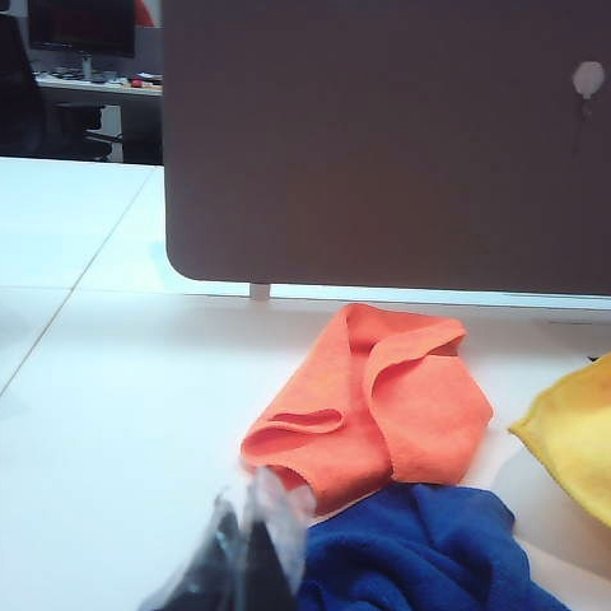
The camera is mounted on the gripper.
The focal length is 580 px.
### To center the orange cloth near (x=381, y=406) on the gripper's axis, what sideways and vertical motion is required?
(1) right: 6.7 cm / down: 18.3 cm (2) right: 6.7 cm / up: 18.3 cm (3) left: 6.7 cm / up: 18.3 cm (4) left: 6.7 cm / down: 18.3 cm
(1) right: 6.7 cm / down: 18.3 cm

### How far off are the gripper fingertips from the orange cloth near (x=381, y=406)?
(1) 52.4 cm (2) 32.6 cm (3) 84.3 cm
(2) 32.6 cm

